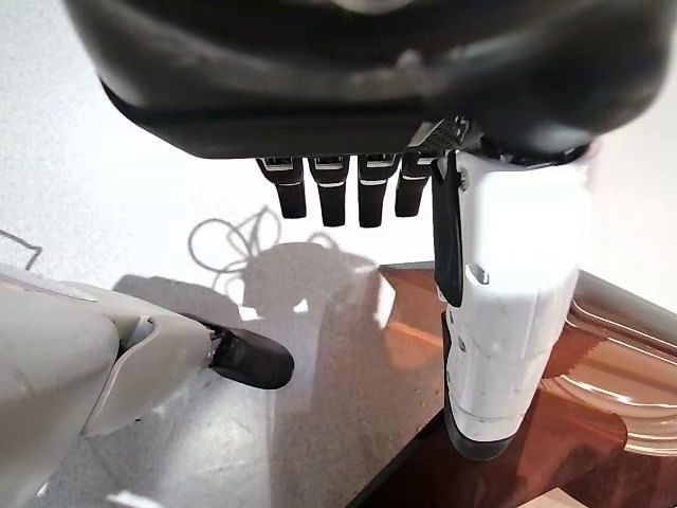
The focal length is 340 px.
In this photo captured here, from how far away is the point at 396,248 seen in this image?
0.55 meters

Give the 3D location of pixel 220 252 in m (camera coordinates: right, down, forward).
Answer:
(-0.175, 0.005, 0.472)

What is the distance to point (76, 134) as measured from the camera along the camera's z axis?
46.4 centimetres

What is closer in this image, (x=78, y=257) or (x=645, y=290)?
(x=78, y=257)

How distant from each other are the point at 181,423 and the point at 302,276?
0.23 m

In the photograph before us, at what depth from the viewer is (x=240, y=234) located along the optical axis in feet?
1.59

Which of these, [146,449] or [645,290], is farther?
[645,290]

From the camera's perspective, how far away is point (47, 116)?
462mm

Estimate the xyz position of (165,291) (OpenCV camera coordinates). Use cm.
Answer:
(-23.5, 5.5, 44.4)

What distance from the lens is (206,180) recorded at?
0.49 m

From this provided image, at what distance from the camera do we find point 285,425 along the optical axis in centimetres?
44.6

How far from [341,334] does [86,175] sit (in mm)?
403

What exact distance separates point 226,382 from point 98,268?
215 millimetres

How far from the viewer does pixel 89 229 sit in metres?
0.44

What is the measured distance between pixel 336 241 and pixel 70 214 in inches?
13.73

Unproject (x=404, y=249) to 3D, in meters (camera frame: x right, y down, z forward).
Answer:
(0.090, 0.001, 0.550)

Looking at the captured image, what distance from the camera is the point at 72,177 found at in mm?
450

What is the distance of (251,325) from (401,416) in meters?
0.25

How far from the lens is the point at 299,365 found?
0.47m

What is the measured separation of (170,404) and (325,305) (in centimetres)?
22.5
